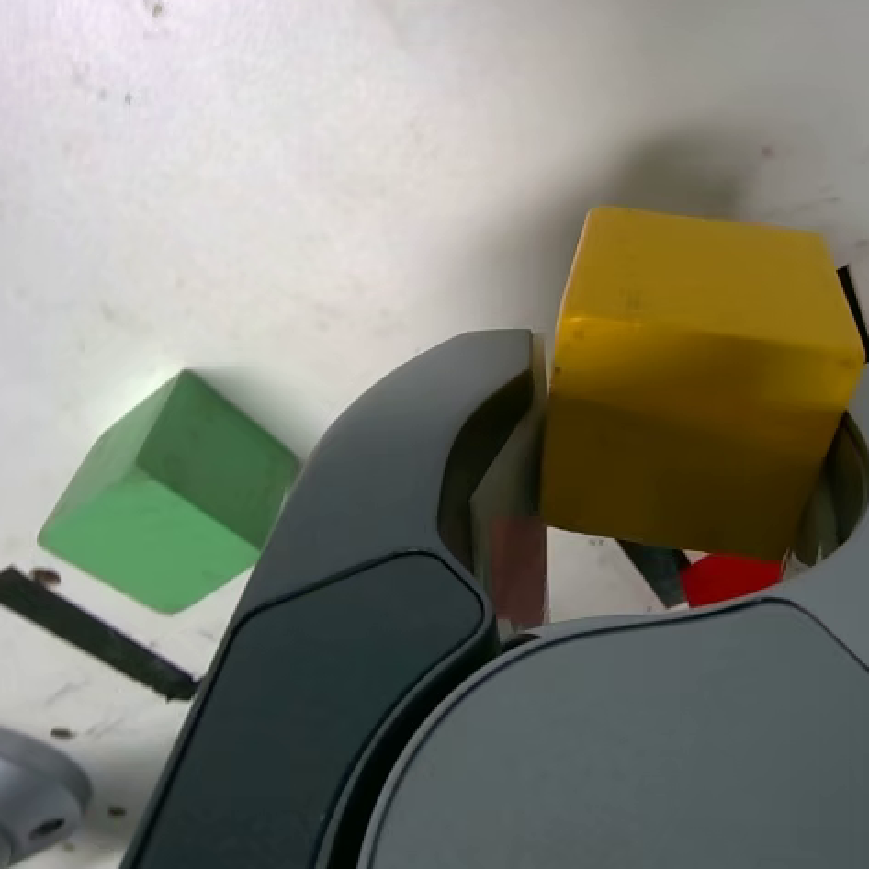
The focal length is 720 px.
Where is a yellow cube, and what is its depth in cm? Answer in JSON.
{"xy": [702, 383], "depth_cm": 9.2}
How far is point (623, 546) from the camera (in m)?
0.25
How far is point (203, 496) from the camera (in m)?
0.18
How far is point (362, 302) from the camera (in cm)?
18.7
